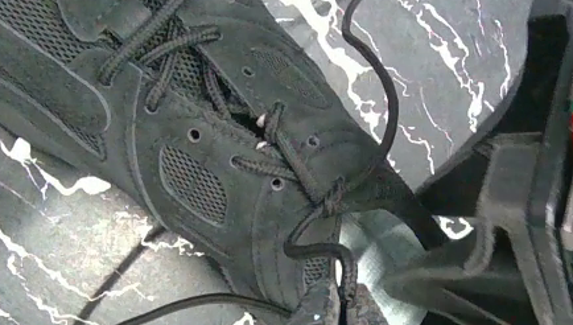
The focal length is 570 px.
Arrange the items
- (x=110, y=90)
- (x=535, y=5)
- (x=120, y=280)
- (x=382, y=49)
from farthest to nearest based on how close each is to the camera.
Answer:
(x=382, y=49)
(x=120, y=280)
(x=110, y=90)
(x=535, y=5)

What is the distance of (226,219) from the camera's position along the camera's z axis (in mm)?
201

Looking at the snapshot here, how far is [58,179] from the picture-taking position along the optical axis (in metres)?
0.244

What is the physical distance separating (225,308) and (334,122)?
127 mm

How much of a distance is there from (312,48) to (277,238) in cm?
12.8

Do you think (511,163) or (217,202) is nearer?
(511,163)

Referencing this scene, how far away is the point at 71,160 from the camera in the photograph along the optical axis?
0.224 m

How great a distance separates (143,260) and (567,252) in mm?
187

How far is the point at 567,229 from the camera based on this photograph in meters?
0.123

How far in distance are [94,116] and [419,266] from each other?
4.74 inches

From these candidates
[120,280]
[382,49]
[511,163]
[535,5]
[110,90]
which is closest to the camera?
[511,163]

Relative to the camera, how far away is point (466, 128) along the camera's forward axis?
35.0 cm

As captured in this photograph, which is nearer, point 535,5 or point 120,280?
point 535,5

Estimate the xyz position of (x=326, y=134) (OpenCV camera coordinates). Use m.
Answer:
(0.015, -0.010, 0.201)

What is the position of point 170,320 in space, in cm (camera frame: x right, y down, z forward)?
(-5.4, 7.5, 27.2)

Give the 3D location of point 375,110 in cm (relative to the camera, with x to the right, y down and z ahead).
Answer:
(5.0, -2.8, 31.6)

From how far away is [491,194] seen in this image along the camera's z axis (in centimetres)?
13.2

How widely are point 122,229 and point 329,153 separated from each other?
0.360ft

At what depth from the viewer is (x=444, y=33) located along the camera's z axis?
0.334 meters

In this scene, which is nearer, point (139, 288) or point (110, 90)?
point (110, 90)

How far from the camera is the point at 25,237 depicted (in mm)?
240

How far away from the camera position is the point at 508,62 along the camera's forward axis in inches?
14.24

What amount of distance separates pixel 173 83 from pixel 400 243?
9.8cm
